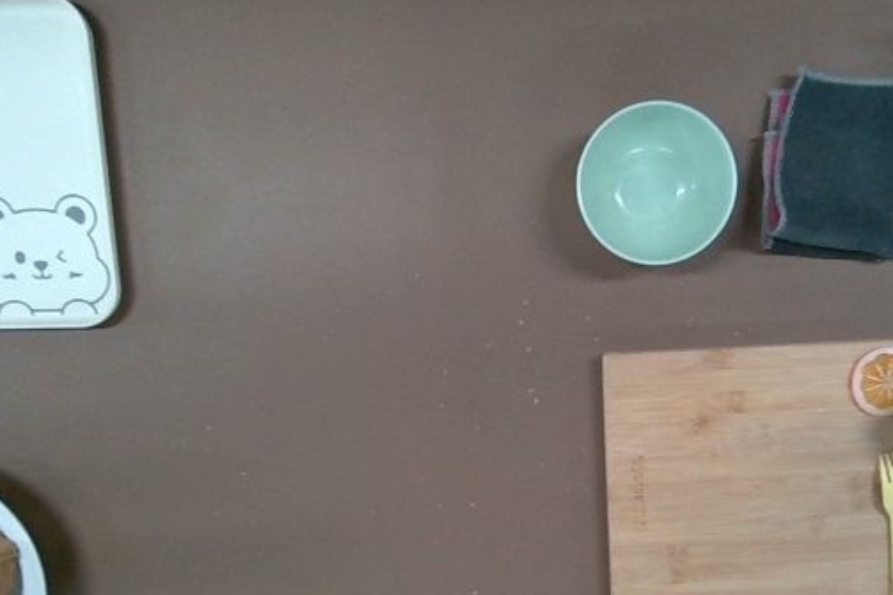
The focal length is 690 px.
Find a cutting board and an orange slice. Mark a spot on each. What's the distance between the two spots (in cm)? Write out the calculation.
Cutting board: at (744, 498), depth ≈ 58.5 cm
Orange slice: at (886, 373), depth ≈ 56.3 cm
Difference across the image ≈ 15.3 cm
Depth difference = 58.5 − 56.3 = 2.2 cm
Straight-line distance = √(difference across the image² + depth difference²) = √(15.3² + 2.2²) = 15.5 cm
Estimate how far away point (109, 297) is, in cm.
58.4
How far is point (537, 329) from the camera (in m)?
0.584
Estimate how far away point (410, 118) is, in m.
0.561
